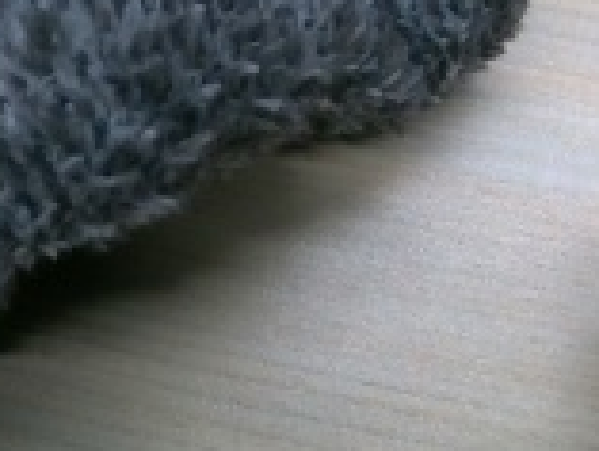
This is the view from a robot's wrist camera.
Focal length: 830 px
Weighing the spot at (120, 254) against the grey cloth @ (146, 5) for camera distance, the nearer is the grey cloth @ (146, 5).
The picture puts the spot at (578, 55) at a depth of 12.7 centimeters.
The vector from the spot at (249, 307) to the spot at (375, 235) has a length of 2.0 centimeters.
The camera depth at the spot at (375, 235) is 11.1 centimeters.
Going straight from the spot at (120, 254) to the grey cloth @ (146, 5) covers 4.7 centimeters.
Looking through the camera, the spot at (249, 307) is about 10.5 centimeters away.
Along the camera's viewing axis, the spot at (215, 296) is 10.5 centimeters out.
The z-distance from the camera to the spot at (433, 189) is 11.5 centimeters.
